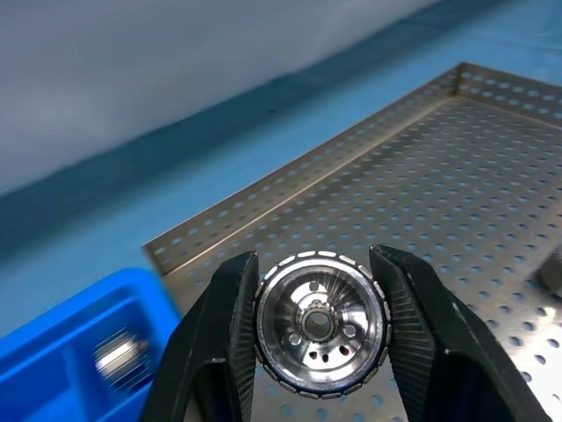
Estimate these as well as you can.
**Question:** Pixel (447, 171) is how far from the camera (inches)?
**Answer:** Its depth is about 12.8 in.

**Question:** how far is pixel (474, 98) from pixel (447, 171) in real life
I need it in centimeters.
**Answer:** Looks like 13.5 cm.

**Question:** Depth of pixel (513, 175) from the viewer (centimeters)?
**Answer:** That's 31.0 cm.

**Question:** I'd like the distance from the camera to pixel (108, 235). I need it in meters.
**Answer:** 0.319 m from the camera.

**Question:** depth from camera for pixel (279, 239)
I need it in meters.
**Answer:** That's 0.295 m.

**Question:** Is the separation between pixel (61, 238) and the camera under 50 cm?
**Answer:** Yes

